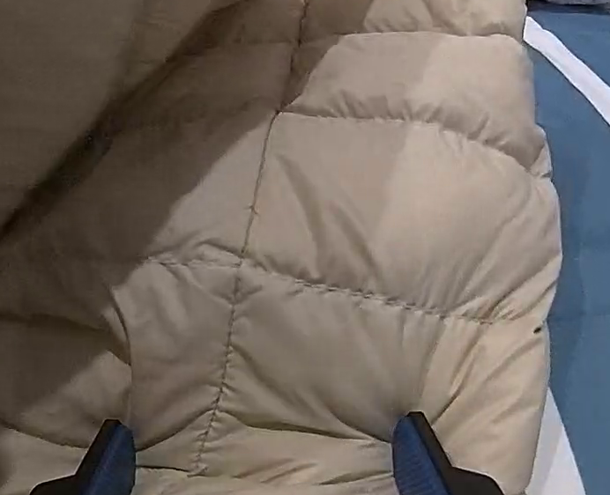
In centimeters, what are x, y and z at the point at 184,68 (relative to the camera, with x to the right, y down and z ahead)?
(-2.8, -4.4, 12.4)

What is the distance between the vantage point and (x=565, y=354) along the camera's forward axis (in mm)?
147

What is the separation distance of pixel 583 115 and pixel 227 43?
0.204 metres

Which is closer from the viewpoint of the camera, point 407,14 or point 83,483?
point 83,483

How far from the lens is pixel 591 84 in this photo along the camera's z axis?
27.8 centimetres

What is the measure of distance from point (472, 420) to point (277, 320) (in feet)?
0.151

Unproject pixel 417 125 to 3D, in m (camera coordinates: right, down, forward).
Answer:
(0.025, -0.027, 0.118)

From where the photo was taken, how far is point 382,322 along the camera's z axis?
0.109m

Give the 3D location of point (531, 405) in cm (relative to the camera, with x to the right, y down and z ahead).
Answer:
(4.9, 3.2, 10.5)

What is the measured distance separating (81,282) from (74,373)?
2.0cm

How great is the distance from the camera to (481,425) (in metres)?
0.104

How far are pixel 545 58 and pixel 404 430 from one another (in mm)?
285

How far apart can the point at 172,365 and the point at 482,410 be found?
65mm

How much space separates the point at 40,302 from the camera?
4.27 inches

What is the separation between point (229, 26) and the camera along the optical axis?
5.05 inches

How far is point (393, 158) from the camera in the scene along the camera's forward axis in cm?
11.4

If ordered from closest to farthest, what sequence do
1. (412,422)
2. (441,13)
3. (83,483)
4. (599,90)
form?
1. (83,483)
2. (412,422)
3. (441,13)
4. (599,90)

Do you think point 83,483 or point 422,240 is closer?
point 83,483

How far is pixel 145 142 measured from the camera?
11.8cm

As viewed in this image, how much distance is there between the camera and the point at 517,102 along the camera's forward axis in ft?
0.392

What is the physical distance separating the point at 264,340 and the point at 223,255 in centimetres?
1.9

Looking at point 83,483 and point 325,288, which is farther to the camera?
point 325,288

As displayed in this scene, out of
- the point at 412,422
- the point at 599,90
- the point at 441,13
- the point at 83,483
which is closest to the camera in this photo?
the point at 83,483
